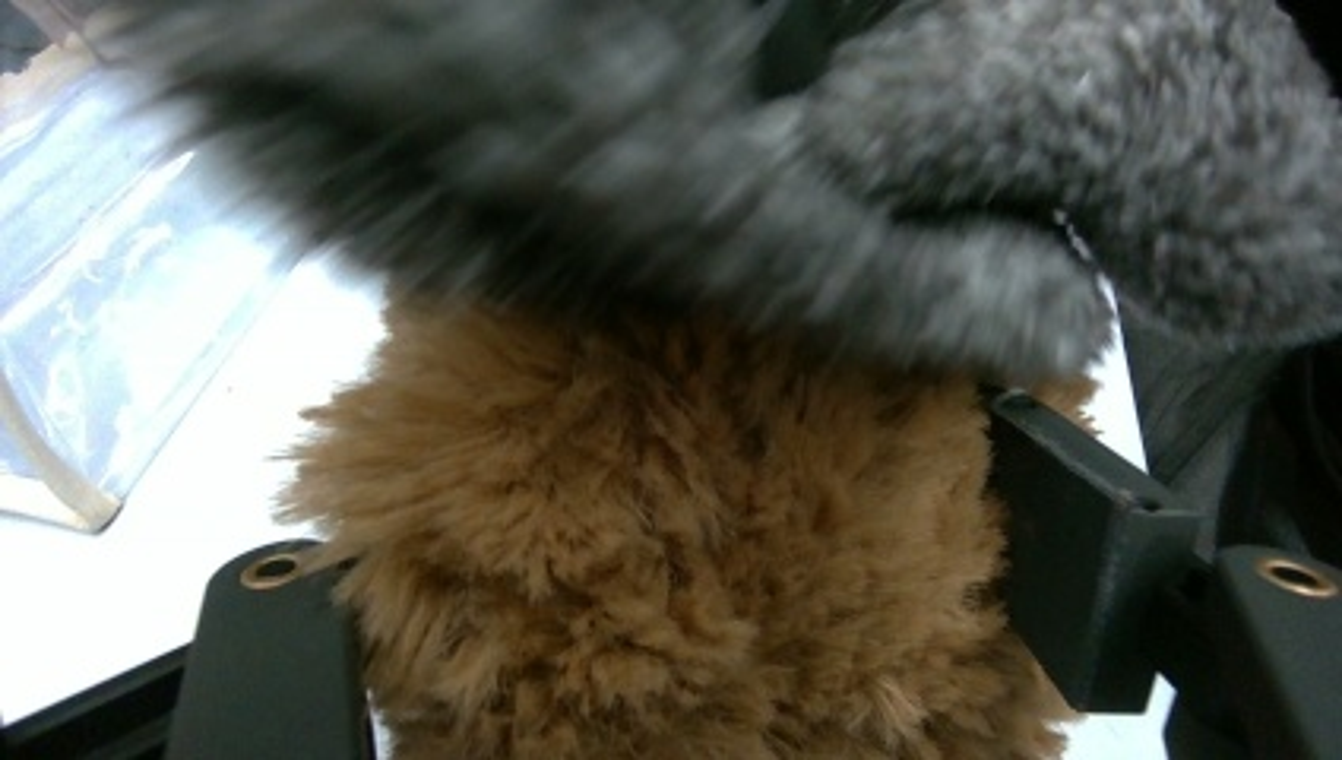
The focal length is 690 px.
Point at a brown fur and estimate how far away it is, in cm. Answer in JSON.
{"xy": [666, 631], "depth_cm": 6.5}
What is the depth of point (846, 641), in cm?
7.2
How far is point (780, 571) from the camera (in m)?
0.070
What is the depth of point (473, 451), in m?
0.065
